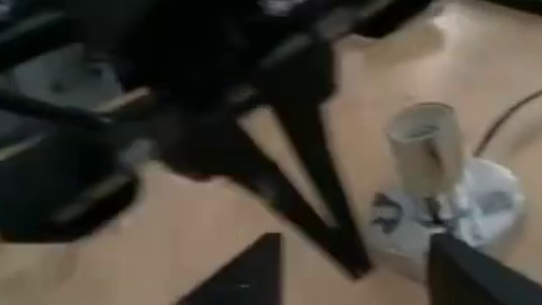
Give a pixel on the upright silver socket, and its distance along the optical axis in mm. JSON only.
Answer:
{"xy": [424, 171], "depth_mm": 296}

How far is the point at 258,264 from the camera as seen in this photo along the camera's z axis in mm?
88

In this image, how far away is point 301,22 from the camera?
190 mm

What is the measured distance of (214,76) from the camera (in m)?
0.190

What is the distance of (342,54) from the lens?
2.156 ft

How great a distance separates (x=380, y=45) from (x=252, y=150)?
49.4 cm

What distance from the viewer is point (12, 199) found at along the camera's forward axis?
0.183 m

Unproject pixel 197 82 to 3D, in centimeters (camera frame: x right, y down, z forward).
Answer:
(-2.5, -2.4, 18.9)

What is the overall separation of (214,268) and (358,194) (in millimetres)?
120

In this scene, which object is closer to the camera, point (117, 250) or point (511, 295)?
point (511, 295)

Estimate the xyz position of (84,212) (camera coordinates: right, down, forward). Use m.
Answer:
(-0.070, 0.023, 0.206)

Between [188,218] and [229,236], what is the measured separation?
61 millimetres

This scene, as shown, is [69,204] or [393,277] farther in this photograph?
[393,277]

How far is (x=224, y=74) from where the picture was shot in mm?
191

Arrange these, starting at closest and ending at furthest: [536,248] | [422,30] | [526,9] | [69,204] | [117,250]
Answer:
[69,204]
[536,248]
[117,250]
[526,9]
[422,30]

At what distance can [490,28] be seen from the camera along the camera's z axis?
1.836ft

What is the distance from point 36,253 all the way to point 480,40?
0.490 m

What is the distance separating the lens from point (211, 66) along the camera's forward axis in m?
0.189
